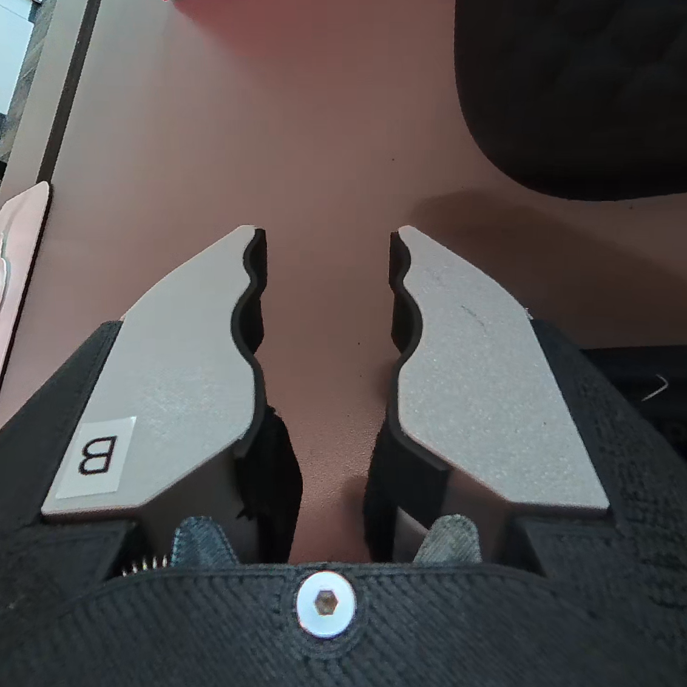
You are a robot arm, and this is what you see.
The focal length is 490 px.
Query: Which is closest to the camera between the point at (x=463, y=257) and the point at (x=564, y=77)?
Result: The point at (x=564, y=77)
Query: Which is closest to the camera between the point at (x=275, y=428) and the point at (x=686, y=224)?
Result: The point at (x=686, y=224)
Query: Which is closest to the camera between the point at (x=584, y=43) and the point at (x=298, y=92)?
Result: The point at (x=584, y=43)
Query: Is the point at (x=505, y=223) nearer than 5.7 centimetres to the camera or not?
Result: Nope
Query: What is the direct line distance between the point at (x=275, y=428) and the point at (x=584, y=43)?
Result: 14.9 centimetres
Query: How far is the point at (x=505, y=223) from the point at (x=686, y=224)?
Result: 4.2 centimetres
